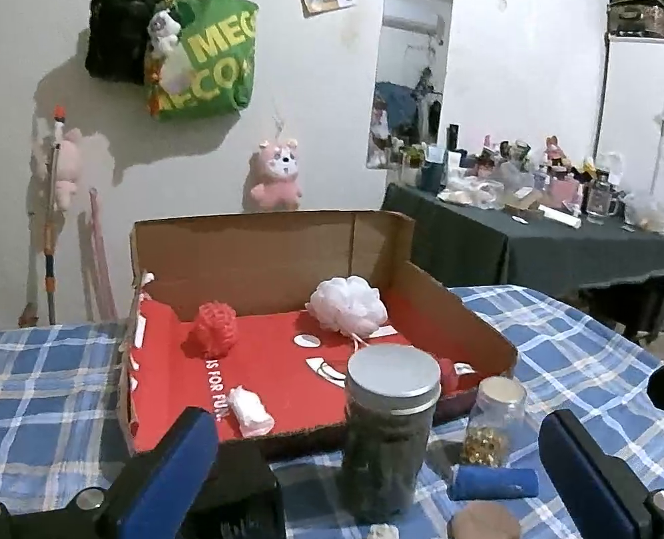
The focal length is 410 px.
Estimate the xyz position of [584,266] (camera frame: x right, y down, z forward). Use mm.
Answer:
(773, -20, 1095)

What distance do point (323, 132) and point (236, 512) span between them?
1.333m

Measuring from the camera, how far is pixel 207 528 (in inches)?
7.82

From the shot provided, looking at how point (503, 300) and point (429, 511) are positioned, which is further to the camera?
point (503, 300)

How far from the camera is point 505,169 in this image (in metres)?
1.334

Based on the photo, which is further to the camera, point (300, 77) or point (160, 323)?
point (300, 77)

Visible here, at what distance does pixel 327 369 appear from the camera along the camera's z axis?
0.434 meters

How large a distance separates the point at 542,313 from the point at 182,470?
627 mm

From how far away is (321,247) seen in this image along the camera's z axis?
54.2 cm

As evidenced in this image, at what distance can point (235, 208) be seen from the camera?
4.528 ft

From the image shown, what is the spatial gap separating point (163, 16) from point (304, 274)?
0.895m

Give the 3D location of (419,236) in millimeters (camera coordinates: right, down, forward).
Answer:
(290, -111, 1339)

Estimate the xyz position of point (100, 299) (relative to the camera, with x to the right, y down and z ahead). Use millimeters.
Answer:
(-824, 92, 1287)

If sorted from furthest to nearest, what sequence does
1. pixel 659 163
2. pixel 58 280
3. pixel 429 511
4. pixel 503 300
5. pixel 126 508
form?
pixel 659 163 → pixel 58 280 → pixel 503 300 → pixel 429 511 → pixel 126 508

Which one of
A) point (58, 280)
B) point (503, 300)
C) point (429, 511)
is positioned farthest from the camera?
point (58, 280)

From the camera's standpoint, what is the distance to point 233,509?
20.5 centimetres

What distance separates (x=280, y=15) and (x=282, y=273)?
1077 mm

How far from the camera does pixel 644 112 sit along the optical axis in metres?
1.481

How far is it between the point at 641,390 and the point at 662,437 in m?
0.092

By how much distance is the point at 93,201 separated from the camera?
114.0cm

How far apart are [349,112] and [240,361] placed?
1.167 meters

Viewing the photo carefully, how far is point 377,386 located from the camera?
0.222 metres
